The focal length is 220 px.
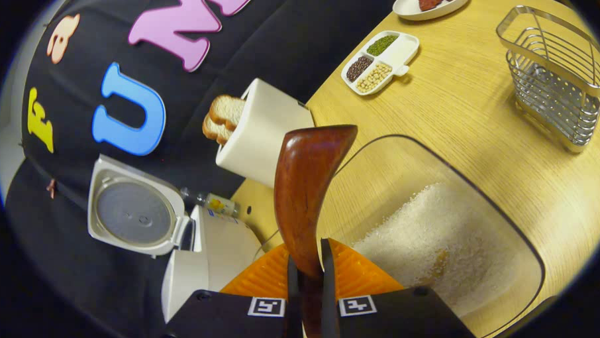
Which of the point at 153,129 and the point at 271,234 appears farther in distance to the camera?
the point at 153,129

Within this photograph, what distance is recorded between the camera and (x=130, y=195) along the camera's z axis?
13.45 inches

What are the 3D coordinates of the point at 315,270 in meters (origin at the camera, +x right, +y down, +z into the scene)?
(0.008, 0.066, 0.108)

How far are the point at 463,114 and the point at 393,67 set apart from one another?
16.9 cm

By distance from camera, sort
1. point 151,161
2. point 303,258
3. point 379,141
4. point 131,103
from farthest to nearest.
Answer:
point 151,161, point 131,103, point 379,141, point 303,258

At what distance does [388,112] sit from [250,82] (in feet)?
1.42

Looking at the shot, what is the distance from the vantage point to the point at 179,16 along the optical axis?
37.0cm

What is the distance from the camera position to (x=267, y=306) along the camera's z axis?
6.9cm

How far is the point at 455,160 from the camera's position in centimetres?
17.8

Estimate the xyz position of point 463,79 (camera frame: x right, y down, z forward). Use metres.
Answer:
(0.208, -0.122, 0.185)

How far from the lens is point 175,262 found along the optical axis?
0.18m

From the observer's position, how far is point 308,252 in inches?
4.04

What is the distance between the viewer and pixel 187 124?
0.61m

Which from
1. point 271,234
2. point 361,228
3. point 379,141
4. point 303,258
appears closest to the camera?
point 303,258

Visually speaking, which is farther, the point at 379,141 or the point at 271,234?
the point at 271,234

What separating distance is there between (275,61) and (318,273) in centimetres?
59.2

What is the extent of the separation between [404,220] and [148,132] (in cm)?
76.7

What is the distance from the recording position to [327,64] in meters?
0.55

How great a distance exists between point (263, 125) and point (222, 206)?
36.4 centimetres

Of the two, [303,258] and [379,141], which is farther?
[379,141]

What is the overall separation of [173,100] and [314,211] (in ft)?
2.16

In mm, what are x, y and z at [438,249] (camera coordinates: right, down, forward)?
(127, 90, 155)

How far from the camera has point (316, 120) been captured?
0.47 m
